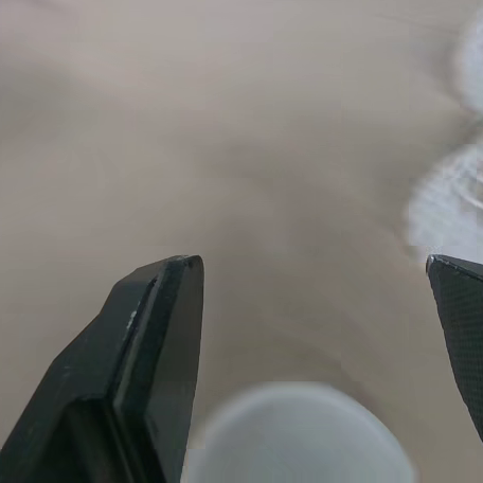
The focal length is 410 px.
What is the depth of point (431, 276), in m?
0.103
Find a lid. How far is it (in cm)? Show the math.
Location: (300, 435)
Edges: (202, 432), (390, 432)
Apparent size = 390 − 202 = 188 px
Physical size ≈ 5.0 cm
Distance from the camera = focal length × physical size ÷ apparent size = 410 × 5.0 ÷ 188 = 10.9 cm
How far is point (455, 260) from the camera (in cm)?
9.7
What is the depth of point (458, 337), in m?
0.087
